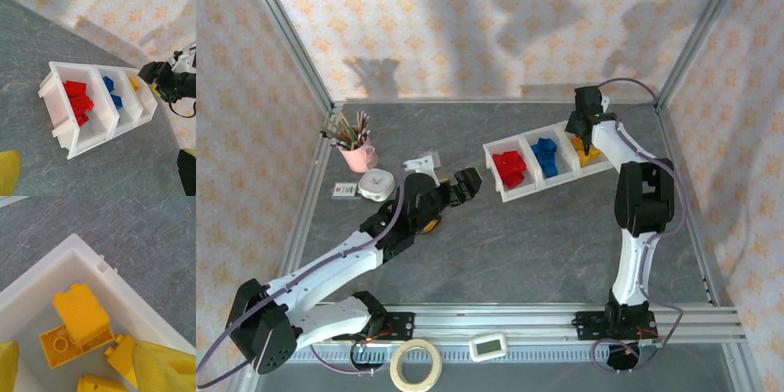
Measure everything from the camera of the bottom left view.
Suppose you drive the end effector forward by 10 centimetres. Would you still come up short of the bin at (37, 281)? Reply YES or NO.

NO

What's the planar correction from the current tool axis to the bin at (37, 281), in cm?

left 2.8 centimetres, up 1.6 centimetres

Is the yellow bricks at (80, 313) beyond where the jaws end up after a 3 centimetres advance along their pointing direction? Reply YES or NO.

YES

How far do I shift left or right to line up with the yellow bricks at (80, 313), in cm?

right 0.4 centimetres

